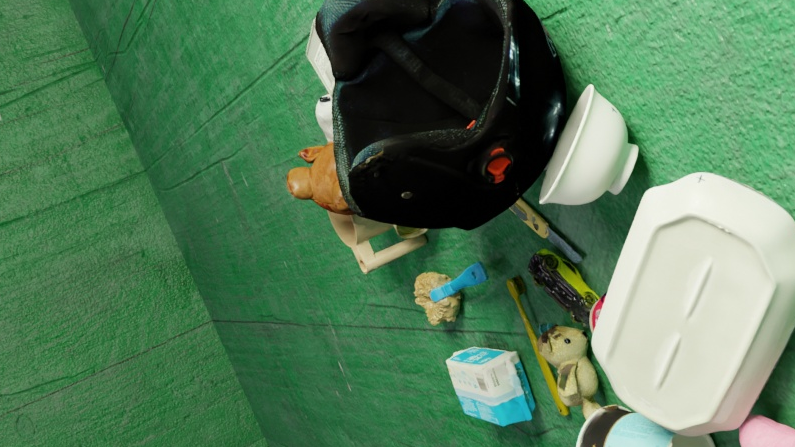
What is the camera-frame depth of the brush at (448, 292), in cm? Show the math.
Edges: (414, 294), (486, 279)
True span parallel to the image plane ≈ 10.0 cm
Span in pixels = √((486 - 414)² + (294 - 279)²) = 74 px
Focal length ≈ 920 px
Depth = focal length × true span / span in pixels = 920 × 10.0 / 74 = 124.3 cm
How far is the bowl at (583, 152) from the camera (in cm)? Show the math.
Edges: (593, 85), (541, 204)
True span parallel to the image plane ≈ 12.0 cm
Span in pixels = √((593 - 541)² + (204 - 85)²) = 130 px
Depth = focal length × true span / span in pixels = 920 × 12.0 / 130 = 84.9 cm
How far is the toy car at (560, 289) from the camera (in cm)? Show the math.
Edges: (529, 262), (592, 323)
True span parallel to the image plane ≈ 9.8 cm
Span in pixels = √((592 - 529)² + (323 - 262)²) = 88 px
Depth = focal length × true span / span in pixels = 920 × 9.8 / 88 = 102.5 cm
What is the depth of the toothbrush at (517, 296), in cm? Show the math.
Edges: (513, 277), (561, 415)
True span parallel to the image plane ≈ 18.3 cm
Span in pixels = √((561 - 513)² + (415 - 277)²) = 146 px
Depth = focal length × true span / span in pixels = 920 × 18.3 / 146 = 115.3 cm
